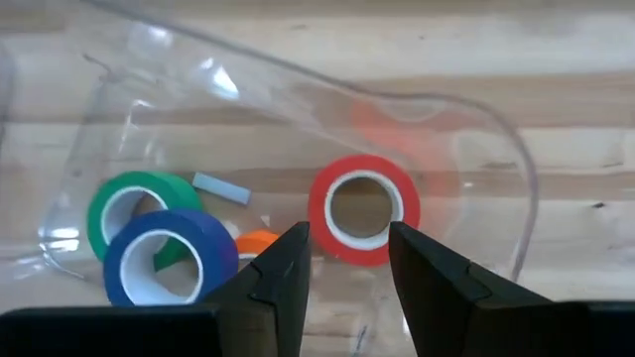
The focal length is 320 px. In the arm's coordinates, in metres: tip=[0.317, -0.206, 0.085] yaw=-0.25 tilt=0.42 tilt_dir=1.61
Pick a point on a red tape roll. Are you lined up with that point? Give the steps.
Red tape roll: at (358, 251)
Going straight down, the gripper lands at: (359, 213)
Gap right in the picture ≈ 0.000 m
Gap up in the picture ≈ -0.020 m
Picture right, in the arm's axes = (cos(yaw), sin(yaw)) = (cos(-0.25), sin(-0.25)) = (0.969, -0.247)
Picture up, in the arm's axes = (-sin(yaw), cos(yaw)) = (0.247, 0.969)
Move = gap right × picture right + gap up × picture up = 0.000 × (0.969, -0.247) + (-0.020) × (0.247, 0.969) = (-0.005, -0.019) m
Target = tip + move = (0.317, -0.206) + (-0.005, -0.019) = (0.312, -0.225) m
Length of the move = √((-0.005)² + (-0.019)²) = 0.01965 m
Lined up (within 0.02 m)? 0.01965 < 0.02, so yes
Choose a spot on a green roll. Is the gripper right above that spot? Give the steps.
Green roll: at (117, 197)
Going straight down, the gripper lands at: (359, 213)
Gap right in the picture ≈ -0.141 m
Gap up in the picture ≈ 0.009 m
Picture right, in the arm's axes = (cos(yaw), sin(yaw)) = (cos(-0.25), sin(-0.25)) = (0.969, -0.247)
Picture up, in the arm's axes = (-sin(yaw), cos(yaw)) = (0.247, 0.969)
Move = gap right × picture right + gap up × picture up = -0.141 × (0.969, -0.247) + 0.009 × (0.247, 0.969) = (-0.134, 0.044) m
Target = tip + move = (0.317, -0.206) + (-0.134, 0.044) = (0.183, -0.162) m
Length of the move = √((-0.134)² + 0.044²) = 0.141 m
Lined up (within 0.02 m)? 0.141 ≥ 0.02, so no
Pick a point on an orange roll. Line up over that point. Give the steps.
Orange roll: at (254, 241)
Going straight down, the gripper lands at: (359, 213)
Gap right in the picture ≈ -0.063 m
Gap up in the picture ≈ -0.017 m
Picture right, in the arm's axes = (cos(yaw), sin(yaw)) = (cos(-0.25), sin(-0.25)) = (0.969, -0.247)
Picture up, in the arm's axes = (-sin(yaw), cos(yaw)) = (0.247, 0.969)
Move = gap right × picture right + gap up × picture up = -0.063 × (0.969, -0.247) + (-0.017) × (0.247, 0.969) = (-0.065, -0.001) m
Target = tip + move = (0.317, -0.206) + (-0.065, -0.001) = (0.252, -0.207) m
Length of the move = √((-0.065)² + (-0.001)²) = 0.065 m
Lined up before the move (within 0.02 m)? 0.065 ≥ 0.02, so no
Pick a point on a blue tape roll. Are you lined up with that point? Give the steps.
Blue tape roll: at (135, 289)
Going straight down, the gripper lands at: (359, 213)
Gap right in the picture ≈ -0.114 m
Gap up in the picture ≈ -0.037 m
Picture right, in the arm's axes = (cos(yaw), sin(yaw)) = (cos(-0.25), sin(-0.25)) = (0.969, -0.247)
Picture up, in the arm's axes = (-sin(yaw), cos(yaw)) = (0.247, 0.969)
Move = gap right × picture right + gap up × picture up = -0.114 × (0.969, -0.247) + (-0.037) × (0.247, 0.969) = (-0.120, -0.008) m
Target = tip + move = (0.317, -0.206) + (-0.120, -0.008) = (0.197, -0.214) m
Length of the move = √((-0.120)² + (-0.008)²) = 0.120 m
Lined up (within 0.02 m)? 0.120 ≥ 0.02, so no
